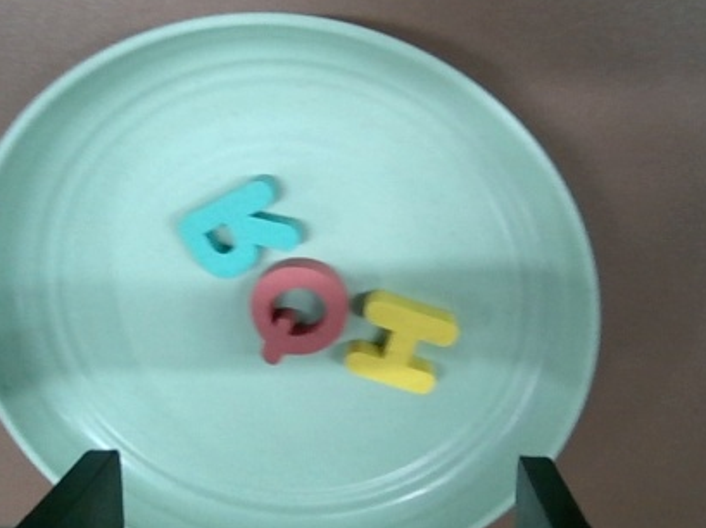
Judging by eye, the mint green plate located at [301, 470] is 0.253 meters from the camera.
